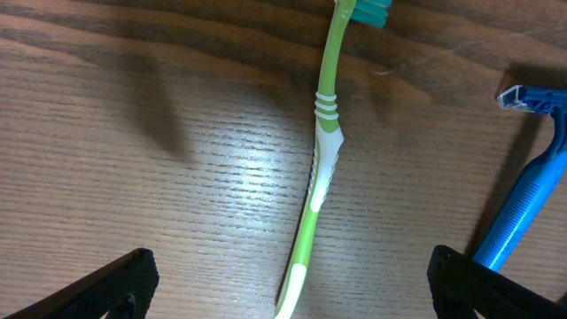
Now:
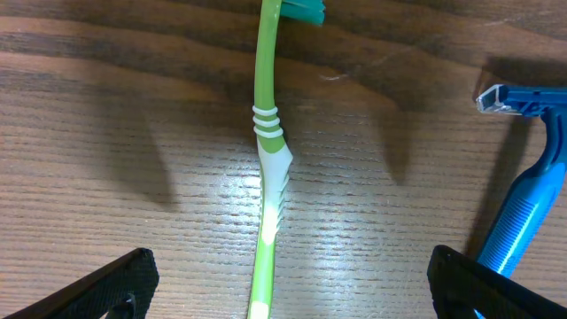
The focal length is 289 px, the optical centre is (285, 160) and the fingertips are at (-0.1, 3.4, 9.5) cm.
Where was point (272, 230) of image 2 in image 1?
[319, 200]
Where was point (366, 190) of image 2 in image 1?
[397, 170]
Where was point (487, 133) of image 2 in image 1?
[504, 126]
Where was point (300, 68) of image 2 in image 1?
[356, 63]
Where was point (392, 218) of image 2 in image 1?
[417, 196]
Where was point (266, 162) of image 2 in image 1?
[322, 140]
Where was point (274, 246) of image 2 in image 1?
[317, 216]
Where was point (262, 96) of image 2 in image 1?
[326, 83]
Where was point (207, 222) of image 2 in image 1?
[259, 193]
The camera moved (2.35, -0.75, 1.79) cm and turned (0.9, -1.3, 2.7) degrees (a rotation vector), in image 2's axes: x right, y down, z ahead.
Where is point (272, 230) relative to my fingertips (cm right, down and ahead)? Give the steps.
Same point in image 1: (319, 200)
Lens distortion: small
Corrected for the turn = (319, 200) rotated by (-0.9, 1.3, -2.7) degrees = (328, 203)
Shift in x = 328 - 272 = 56 px
Pixels from centre = 328 - 285 = 43 px
Depth = (focal length × move right - pixels from centre × move ahead) / shift = (289 × 2.35 - 43 × 1.79) / 56 = (679.15 - 76.97) / 56 = 602.18 / 56 = 10.8 cm
Right of the camera = (x - centre x) × depth / focal length = (272 - 285) × 10.8 / 289 = -0.5 cm
Down from the camera = (y - centre y) × depth / focal length = (230 - 160) × 10.8 / 289 = 2.6 cm
From the fingertips = (right, down, depth) - fingertips = (-0.5, 2.6, 10.8) - (-0.1, 3.4, 9.5) = (-0.4, -0.8, 1.3) cm
Is that point where the fingertips would close? maybe
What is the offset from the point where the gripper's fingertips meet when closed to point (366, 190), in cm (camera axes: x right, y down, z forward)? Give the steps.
Same point in image 1: (397, 170)
Lens distortion: small
Corrected for the turn = (397, 170) rotated by (-0.9, 1.3, -2.7) degrees = (405, 169)
Shift in x = 405 - 366 = 39 px
Pixels from centre = 405 - 285 = 120 px
Depth = (focal length × move right - pixels from centre × move ahead) / shift = (289 × 2.35 - 120 × 1.79) / 39 = (679.15 - 214.8) / 39 = 464.35 / 39 = 11.9 cm
Right of the camera = (x - centre x) × depth / focal length = (366 - 285) × 11.9 / 289 = 3.3 cm
Down from the camera = (y - centre y) × depth / focal length = (190 - 160) × 11.9 / 289 = 1.2 cm
From the fingertips = (right, down, depth) - fingertips = (3.3, 1.2, 11.9) - (-0.1, 3.4, 9.5) = (3.4, -2.2, 2.4) cm
Is that point where the fingertips would close? no
